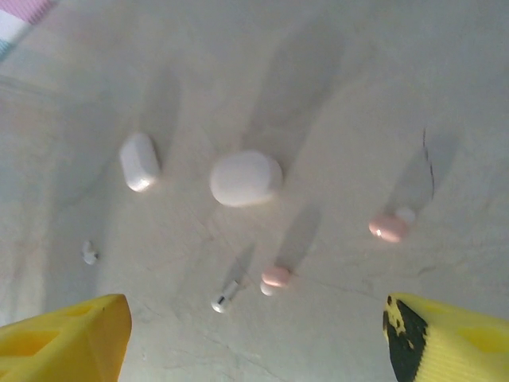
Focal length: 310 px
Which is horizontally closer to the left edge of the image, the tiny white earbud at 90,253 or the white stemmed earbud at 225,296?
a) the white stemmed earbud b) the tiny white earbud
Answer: b) the tiny white earbud
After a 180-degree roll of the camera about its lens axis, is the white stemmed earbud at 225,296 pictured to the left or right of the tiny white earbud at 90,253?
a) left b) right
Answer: a) left
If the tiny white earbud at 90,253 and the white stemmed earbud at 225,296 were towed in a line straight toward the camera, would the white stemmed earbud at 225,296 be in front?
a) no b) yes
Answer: b) yes
